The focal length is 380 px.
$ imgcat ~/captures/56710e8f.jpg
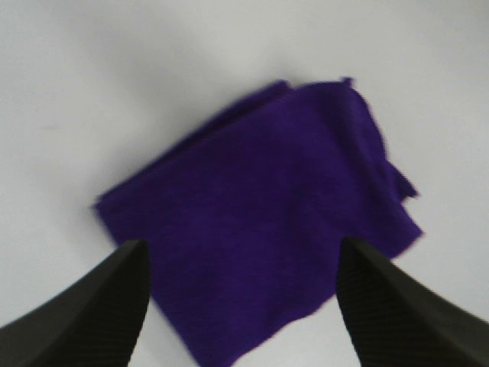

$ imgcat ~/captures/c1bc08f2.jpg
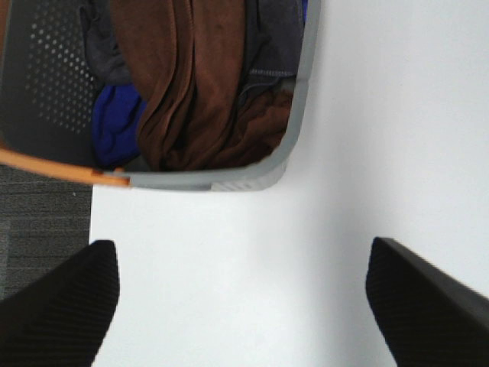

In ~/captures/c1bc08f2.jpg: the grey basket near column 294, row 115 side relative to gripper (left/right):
Right
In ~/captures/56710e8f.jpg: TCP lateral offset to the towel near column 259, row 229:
1.2 cm right
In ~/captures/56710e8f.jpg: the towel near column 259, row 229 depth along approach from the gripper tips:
11.0 cm
